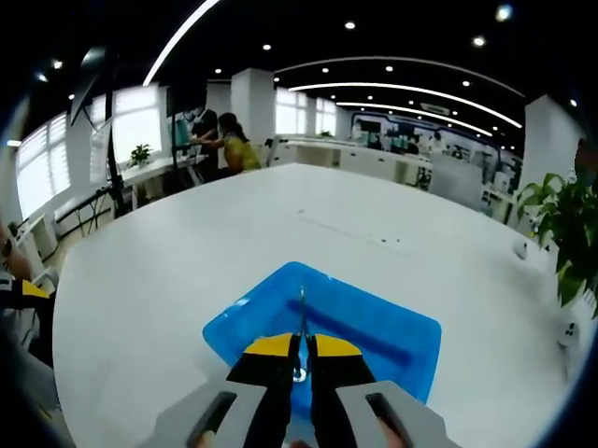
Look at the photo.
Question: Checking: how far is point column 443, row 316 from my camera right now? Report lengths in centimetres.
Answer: 19.5 cm

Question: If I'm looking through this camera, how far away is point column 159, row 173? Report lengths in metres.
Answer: 1.483 m

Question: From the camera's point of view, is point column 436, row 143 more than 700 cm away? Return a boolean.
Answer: false

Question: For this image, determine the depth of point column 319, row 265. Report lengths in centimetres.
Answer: 29.2 cm

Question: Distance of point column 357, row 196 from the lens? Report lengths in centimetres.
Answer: 58.6 cm

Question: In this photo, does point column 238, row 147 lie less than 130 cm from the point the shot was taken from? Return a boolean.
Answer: false

